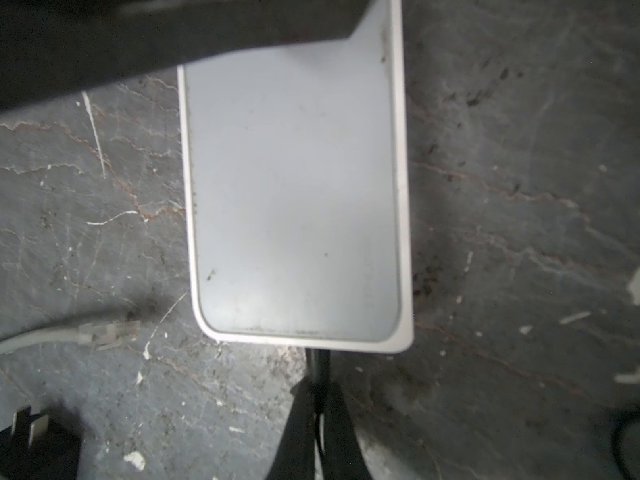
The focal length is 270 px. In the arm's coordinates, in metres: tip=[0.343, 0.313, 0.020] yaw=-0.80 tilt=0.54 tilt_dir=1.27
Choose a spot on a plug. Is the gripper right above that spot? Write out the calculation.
Plug: pixel (319, 364)
Where the gripper would land: (325, 382)
Error right in the image ≈ 0.003 m
Error up in the image ≈ 0.013 m
Image right, in the arm's axes = (cos(yaw), sin(yaw)) = (cos(-0.80), sin(-0.80)) = (0.697, -0.717)
Image up, in the arm's axes = (-sin(yaw), cos(yaw)) = (0.717, 0.697)
Move = error right × image right + error up × image up = 0.003 × (0.697, -0.717) + 0.013 × (0.717, 0.697) = (0.011, 0.007) m
New position = tip + move = (0.343, 0.313) + (0.011, 0.007) = (0.354, 0.320) m
Distance to move = √(0.011² + 0.007²) = 0.013 m
Lined up (within 0.02 m)? 0.013 < 0.02, so yes
